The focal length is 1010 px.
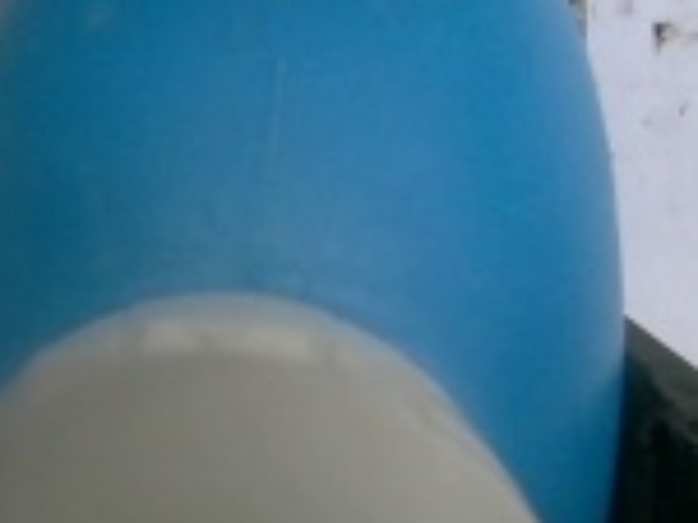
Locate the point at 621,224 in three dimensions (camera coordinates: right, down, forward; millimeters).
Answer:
(84, -12, 352)

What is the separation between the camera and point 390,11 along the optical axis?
0.268 ft

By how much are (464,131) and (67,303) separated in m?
0.033

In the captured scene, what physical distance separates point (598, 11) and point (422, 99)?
0.277 metres

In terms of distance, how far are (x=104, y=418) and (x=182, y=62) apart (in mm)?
30

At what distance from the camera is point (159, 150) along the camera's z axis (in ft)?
0.239

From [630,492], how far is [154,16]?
0.055 m

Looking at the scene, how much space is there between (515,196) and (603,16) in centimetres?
27.5

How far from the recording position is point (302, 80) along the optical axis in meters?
0.077

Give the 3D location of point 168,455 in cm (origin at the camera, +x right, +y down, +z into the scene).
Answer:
(-1.0, 1.1, 5.7)

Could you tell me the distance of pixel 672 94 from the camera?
1.137ft

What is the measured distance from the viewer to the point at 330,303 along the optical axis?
71 millimetres

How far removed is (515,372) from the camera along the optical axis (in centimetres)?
7.9

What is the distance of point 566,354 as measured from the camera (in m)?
0.084

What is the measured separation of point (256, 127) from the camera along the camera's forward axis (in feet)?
0.243

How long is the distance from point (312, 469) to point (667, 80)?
311 mm

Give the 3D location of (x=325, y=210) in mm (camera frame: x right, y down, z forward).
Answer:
(-2, -4, 73)

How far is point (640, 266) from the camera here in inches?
14.00
